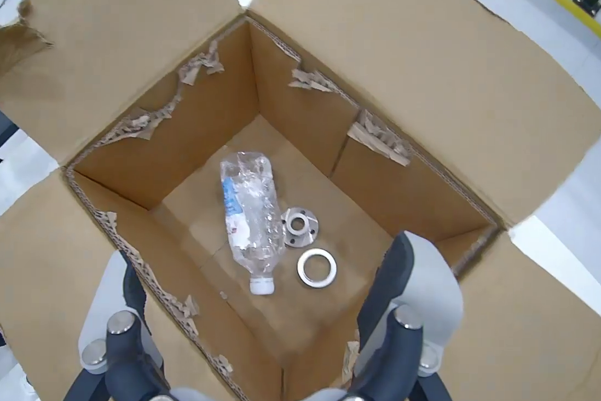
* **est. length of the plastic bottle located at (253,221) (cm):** 19.2
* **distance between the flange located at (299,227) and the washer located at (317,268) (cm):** 6.0
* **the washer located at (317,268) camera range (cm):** 35.5
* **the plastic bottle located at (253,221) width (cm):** 7.0
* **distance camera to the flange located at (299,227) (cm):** 36.4
